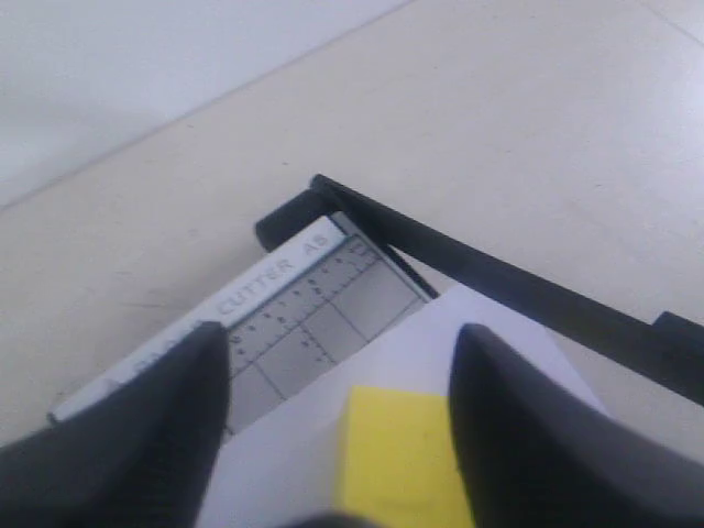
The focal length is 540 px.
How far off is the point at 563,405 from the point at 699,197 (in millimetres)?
370

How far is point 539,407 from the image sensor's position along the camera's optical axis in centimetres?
8.5

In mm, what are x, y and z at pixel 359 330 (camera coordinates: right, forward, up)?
(5, 276, -46)

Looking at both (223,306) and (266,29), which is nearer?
(223,306)

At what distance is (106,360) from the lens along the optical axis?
0.29m

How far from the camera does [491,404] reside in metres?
0.10

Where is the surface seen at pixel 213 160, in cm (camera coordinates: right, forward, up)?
(-9.0, 35.8, 5.3)

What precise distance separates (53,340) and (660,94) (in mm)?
460

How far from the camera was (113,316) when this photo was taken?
0.30m

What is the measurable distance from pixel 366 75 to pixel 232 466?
0.951ft

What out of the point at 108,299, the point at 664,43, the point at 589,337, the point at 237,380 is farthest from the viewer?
the point at 664,43

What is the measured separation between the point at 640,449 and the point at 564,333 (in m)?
0.16

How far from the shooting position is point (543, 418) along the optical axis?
3.23 inches

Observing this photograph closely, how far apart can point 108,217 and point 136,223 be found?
0.02m

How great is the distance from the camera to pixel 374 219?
0.29 metres

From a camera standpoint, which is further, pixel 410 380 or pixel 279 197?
pixel 279 197

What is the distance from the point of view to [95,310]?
30.2 centimetres

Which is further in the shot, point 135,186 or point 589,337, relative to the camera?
point 135,186

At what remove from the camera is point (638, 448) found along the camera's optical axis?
74 mm

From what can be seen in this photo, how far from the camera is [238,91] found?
387 mm

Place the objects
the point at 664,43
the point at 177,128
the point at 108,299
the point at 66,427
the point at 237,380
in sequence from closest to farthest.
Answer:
1. the point at 66,427
2. the point at 237,380
3. the point at 108,299
4. the point at 177,128
5. the point at 664,43

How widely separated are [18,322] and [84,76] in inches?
5.30

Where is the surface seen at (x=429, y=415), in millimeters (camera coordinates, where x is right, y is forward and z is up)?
(27, 187, -60)
